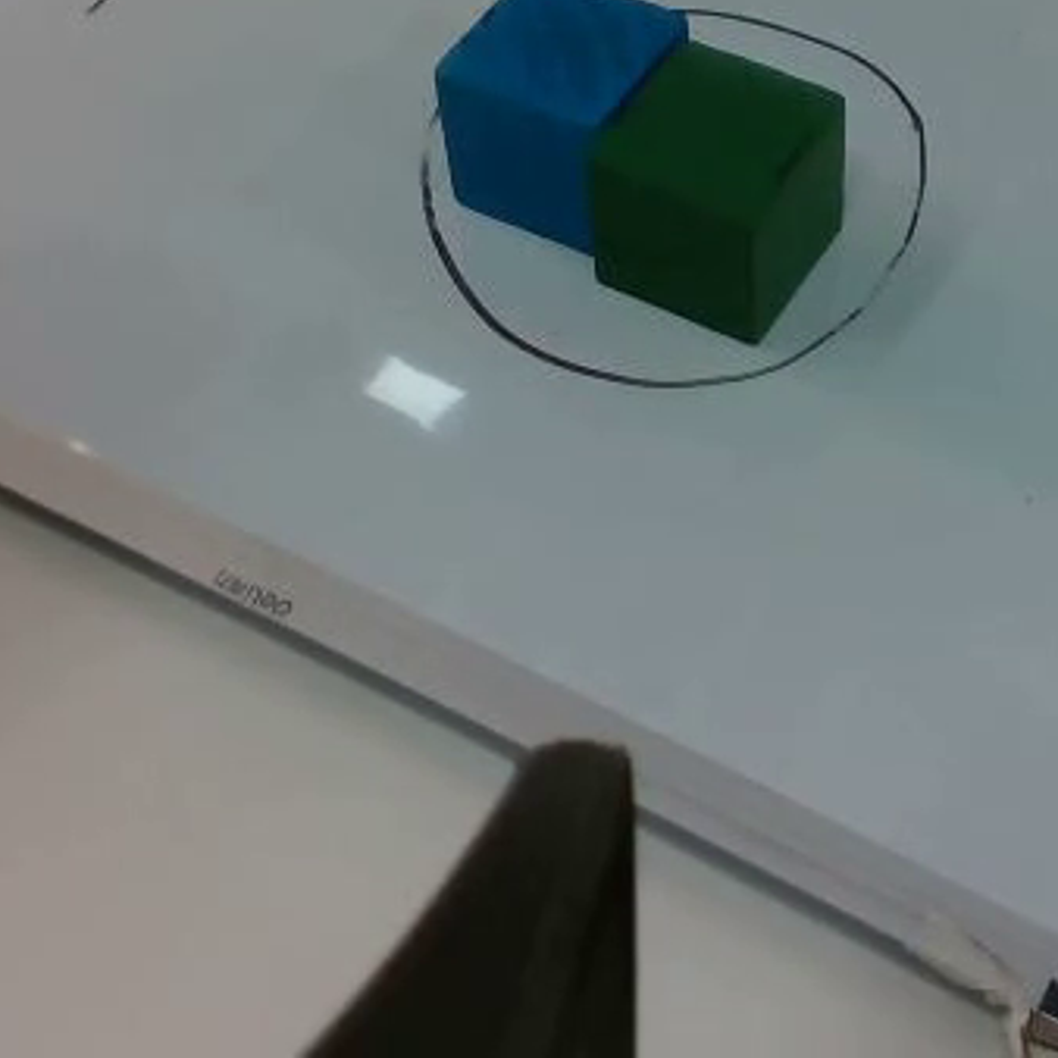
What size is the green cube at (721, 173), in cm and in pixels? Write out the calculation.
Physical size ≈ 6.7 cm
Edges: (668, 307), (765, 66)
Apparent size = sqrt((765 - 668)^2 + (307 - 66)^2) = 260 px
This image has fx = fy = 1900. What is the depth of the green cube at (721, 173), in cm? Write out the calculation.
Depth = focal length * physical size / apparent size = 1900 * 6.7 / 260 = 49.0 cm
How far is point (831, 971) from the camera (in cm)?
39.1
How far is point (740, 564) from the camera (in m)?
0.45
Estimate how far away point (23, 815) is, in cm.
41.7
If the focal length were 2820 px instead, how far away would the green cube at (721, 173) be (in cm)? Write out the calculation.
Depth = focal length * physical size / apparent size = 2820 * 6.7 / 260 = 72.7 cm
